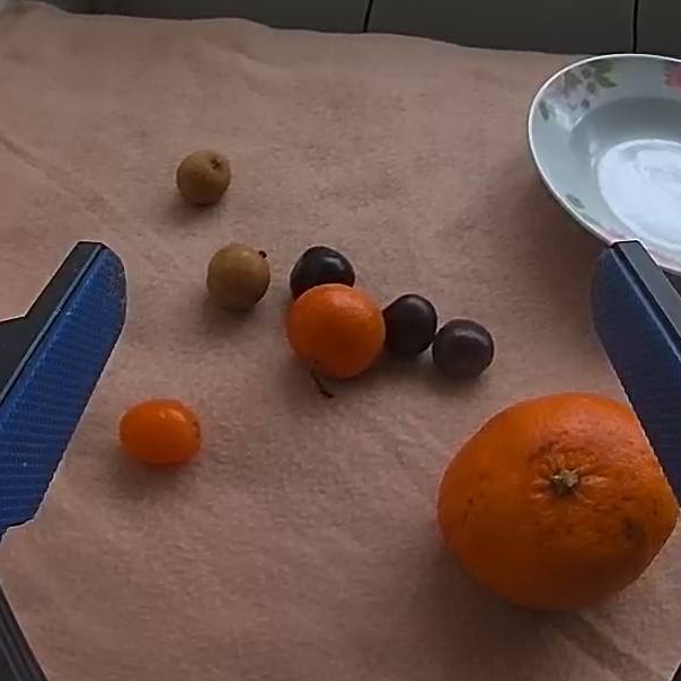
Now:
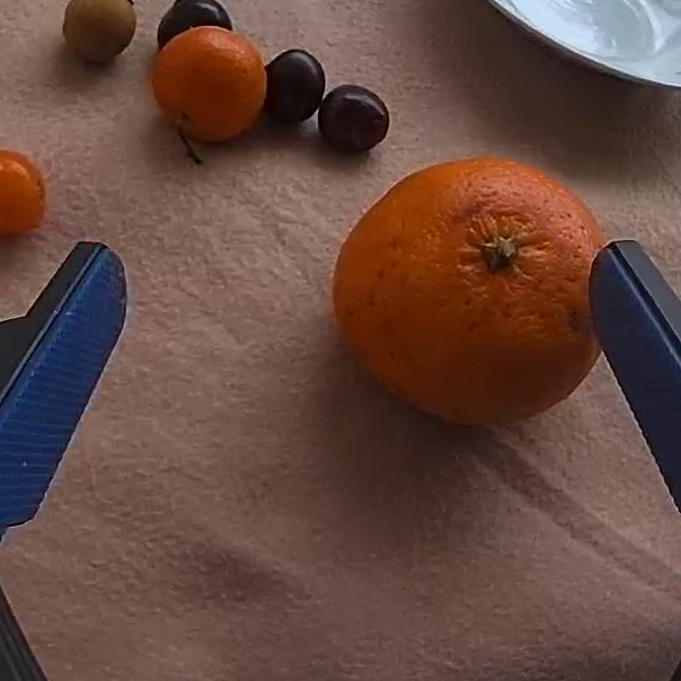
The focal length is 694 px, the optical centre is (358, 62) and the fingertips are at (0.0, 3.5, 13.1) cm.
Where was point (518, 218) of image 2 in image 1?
[583, 452]
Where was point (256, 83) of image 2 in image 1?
[375, 331]
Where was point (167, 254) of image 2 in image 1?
[304, 476]
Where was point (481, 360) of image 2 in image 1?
[549, 566]
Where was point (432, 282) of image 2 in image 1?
[510, 508]
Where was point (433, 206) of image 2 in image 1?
[514, 446]
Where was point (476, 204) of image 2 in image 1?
[548, 443]
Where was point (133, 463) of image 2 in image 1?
[273, 639]
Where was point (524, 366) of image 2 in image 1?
[586, 569]
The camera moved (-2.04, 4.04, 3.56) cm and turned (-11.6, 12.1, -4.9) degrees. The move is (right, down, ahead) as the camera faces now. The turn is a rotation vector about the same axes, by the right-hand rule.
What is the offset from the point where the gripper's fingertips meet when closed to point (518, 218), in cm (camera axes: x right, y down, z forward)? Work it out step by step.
In image 1: (583, 452)
Lens distortion: too large to triangulate
Depth ≈ 15.9 cm
Right of the camera ≈ 3.8 cm
Down from the camera ≈ 3.7 cm
From the fingertips = (right, down, depth) − fingertips = (3.8, 3.7, 15.9) − (0.0, 3.5, 13.1) = (3.8, 0.2, 2.8) cm
Between the fingers? no
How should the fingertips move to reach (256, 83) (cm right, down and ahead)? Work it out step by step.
In image 1: (375, 331)
Lens distortion: too large to triangulate
Depth ≈ 21.6 cm
Right of the camera = (x − centre x) × depth / focal length = (256 − 358) × 21.6 / 694 = -3.2 cm
Down from the camera = (y − centre y) × depth / focal length = (83 − 62) × 21.6 / 694 = 0.7 cm
From the fingertips = (right, down, depth) − fingertips = (-3.2, 0.7, 21.6) − (0.0, 3.5, 13.1) = (-3.2, -2.8, 8.5) cm
Between the fingers? no
